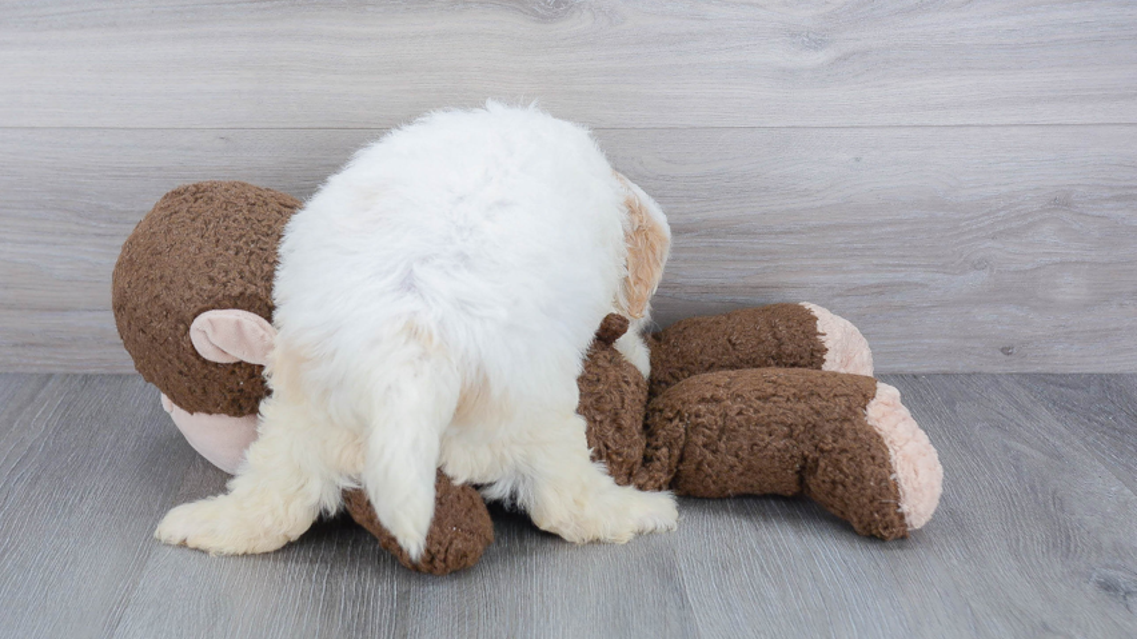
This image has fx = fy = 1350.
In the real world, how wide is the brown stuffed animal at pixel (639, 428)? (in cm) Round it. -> approx. 16 centimetres
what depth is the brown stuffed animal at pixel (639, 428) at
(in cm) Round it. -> approx. 75 centimetres
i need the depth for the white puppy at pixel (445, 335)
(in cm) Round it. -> approx. 64 centimetres
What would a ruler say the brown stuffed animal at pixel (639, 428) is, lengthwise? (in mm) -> approx. 459 millimetres
